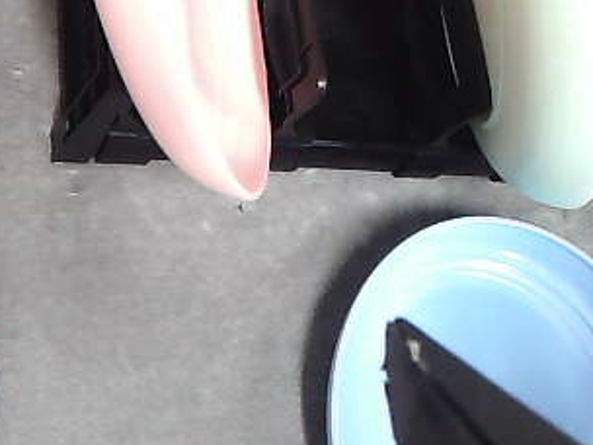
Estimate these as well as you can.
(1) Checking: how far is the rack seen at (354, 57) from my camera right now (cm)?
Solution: 44.1 centimetres
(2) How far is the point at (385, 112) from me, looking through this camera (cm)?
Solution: 44.0 centimetres
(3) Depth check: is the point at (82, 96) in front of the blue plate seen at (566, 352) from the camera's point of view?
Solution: yes
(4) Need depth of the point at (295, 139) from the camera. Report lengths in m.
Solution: 0.396 metres
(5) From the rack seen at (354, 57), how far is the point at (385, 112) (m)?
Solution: 0.031 metres
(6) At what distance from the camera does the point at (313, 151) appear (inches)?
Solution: 16.0 inches
